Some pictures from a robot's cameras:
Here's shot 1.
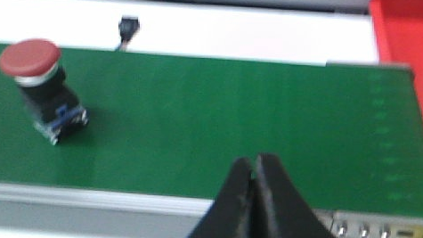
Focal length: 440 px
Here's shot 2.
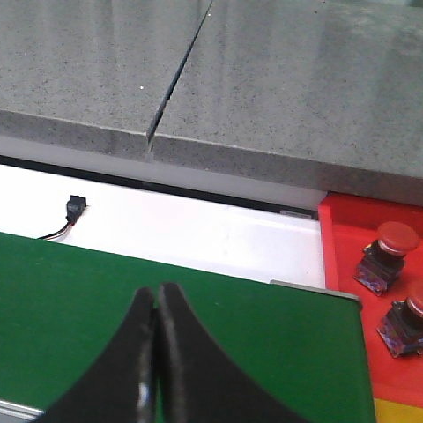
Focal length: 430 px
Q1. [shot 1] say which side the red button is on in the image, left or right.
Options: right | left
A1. left

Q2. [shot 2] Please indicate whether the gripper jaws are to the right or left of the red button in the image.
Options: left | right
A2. left

